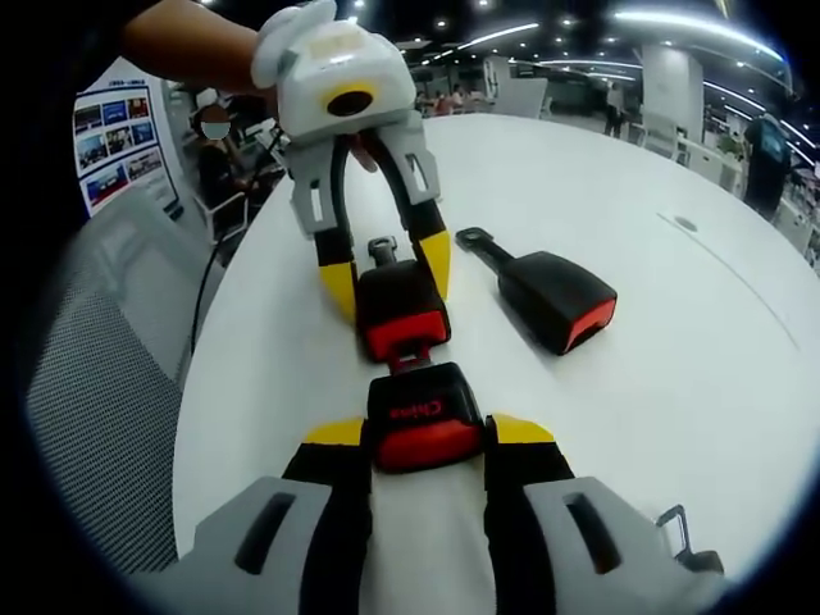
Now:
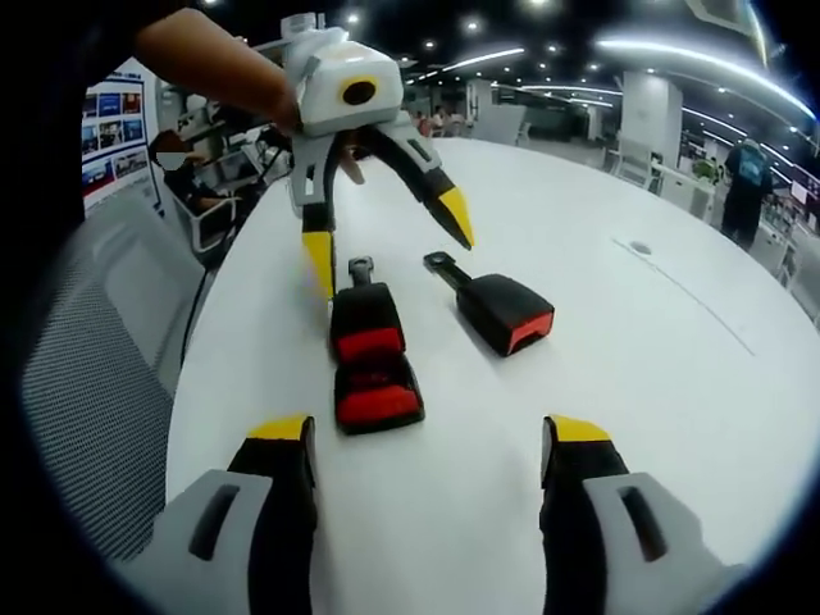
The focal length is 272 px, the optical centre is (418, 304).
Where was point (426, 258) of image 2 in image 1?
[458, 234]
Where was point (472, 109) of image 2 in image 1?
[491, 86]
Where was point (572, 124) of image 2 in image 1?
[593, 99]
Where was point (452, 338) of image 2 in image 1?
[496, 330]
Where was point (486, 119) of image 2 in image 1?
[506, 96]
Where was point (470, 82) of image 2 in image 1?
[487, 59]
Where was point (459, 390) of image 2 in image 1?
[506, 396]
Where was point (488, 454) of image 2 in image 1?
hidden
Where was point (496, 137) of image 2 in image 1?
[519, 112]
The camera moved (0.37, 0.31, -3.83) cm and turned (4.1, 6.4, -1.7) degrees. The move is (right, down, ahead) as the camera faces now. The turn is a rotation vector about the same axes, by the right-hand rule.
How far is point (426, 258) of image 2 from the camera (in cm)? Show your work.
In image 1: (458, 234)
Lens distortion: small
Without the rotation = (458, 234) rotated by (-4.1, -6.4, 1.7) degrees = (429, 256)
Shift in x = 429 - 426 = 3 px, too small to triangulate
Depth by eye ≈ 31.0 cm
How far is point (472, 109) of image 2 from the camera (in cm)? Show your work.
In image 1: (491, 86)
Lens distortion: too large to triangulate
Depth by eye ≈ 461.1 cm
